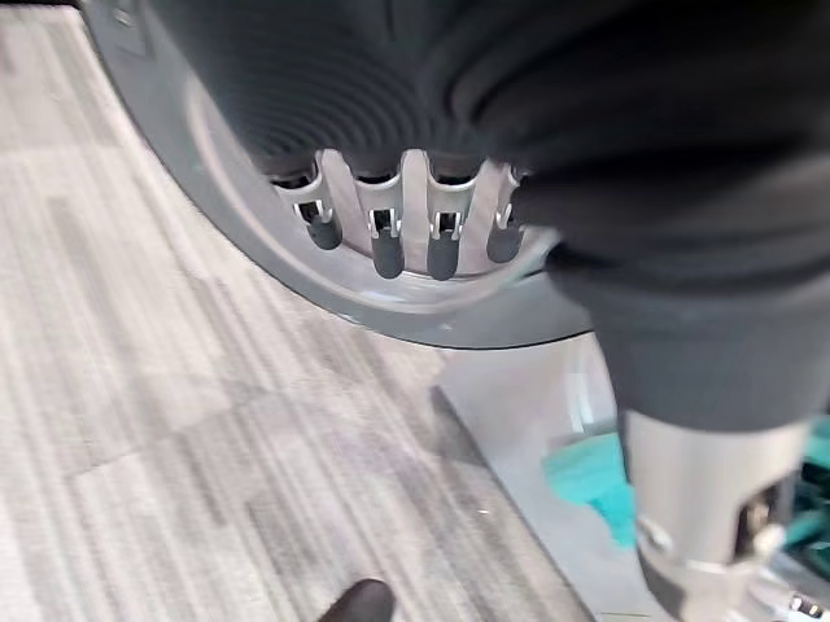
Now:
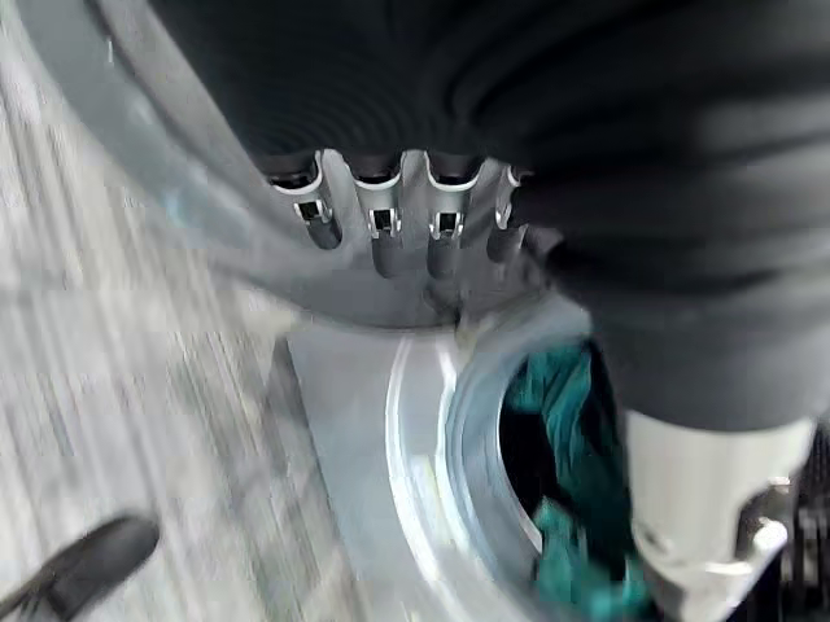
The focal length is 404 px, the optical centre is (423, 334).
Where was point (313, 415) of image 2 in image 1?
[492, 452]
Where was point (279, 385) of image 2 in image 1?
[446, 433]
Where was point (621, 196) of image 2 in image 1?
on the gripper
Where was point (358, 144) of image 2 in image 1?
on the gripper
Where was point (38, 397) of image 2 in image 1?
[266, 489]
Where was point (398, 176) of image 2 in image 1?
on the gripper
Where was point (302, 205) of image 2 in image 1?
on the gripper
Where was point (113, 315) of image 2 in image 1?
[300, 404]
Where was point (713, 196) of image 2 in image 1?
on the gripper
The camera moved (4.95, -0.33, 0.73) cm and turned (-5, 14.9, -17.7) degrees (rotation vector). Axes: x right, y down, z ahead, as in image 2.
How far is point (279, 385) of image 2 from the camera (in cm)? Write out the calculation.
Match in image 1: (446, 433)
Lens distortion: small
With the camera's turn undone = (446, 433) rotated by (5, -14.9, 17.7) degrees = (315, 385)
Parallax in x = 315 − 279 = 36 px
Pixels from centre = 315 − 423 = -108 px
Depth = (focal length × move right − pixels from centre × move ahead) / parallax = (404 × 4.95 − (-108) × 0.73) / 36 = (1999.8 − (-78.84)) / 36 = 2078.64 / 36 = 57.7 cm
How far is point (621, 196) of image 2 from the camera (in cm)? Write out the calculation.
Match in image 1: it moves with the camera, so can't triangulate
Depth by eye ≈ 6.1 cm
